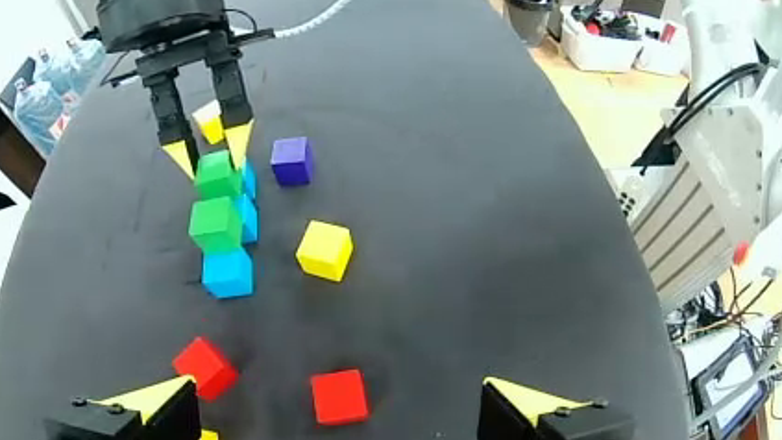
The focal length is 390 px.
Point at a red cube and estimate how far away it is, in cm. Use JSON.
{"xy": [339, 394], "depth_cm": 22.4}
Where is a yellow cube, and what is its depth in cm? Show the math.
Location: (326, 250)
Edge pixels: (316, 276), (333, 225)
Span in pixels = √((333 - 316)² + (276 - 225)²) = 54 px
Physical span ≈ 3.9 cm
Distance from the camera = focal length × physical span / span in pixels = 390 × 3.9 / 54 = 28.2 cm
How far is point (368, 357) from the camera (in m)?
0.263
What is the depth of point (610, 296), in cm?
25.2
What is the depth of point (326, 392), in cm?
22.6
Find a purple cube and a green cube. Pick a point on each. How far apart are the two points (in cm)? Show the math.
Purple cube: pixel (293, 150), depth ≈ 33.2 cm
Green cube: pixel (215, 222), depth ≈ 26.7 cm
Difference across the image ≈ 8.1 cm
Depth difference = 33.2 - 26.7 = 6.5 cm
Straight-line distance = √(difference across the image² + depth difference²) = √(8.1² + 6.5²) = 10.4 cm
